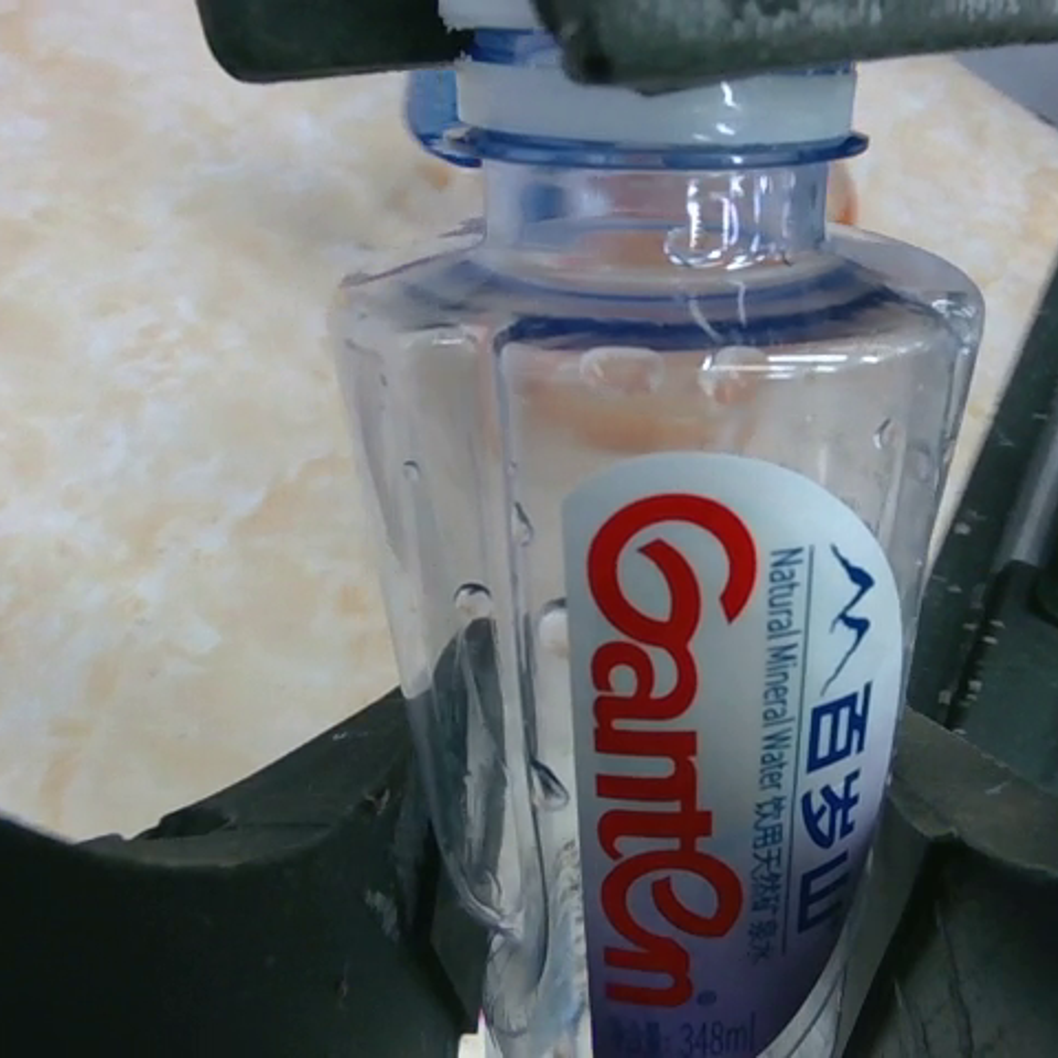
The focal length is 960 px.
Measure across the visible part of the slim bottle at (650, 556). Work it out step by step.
Real size ≈ 4.4 cm
Edge pixels: (371, 499), (916, 611)
Size in pixels = √((916 − 371)² + (611 − 499)²) = 556 px
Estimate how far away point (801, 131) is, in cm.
6.8
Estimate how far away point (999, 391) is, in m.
0.52
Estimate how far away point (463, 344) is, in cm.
6.5
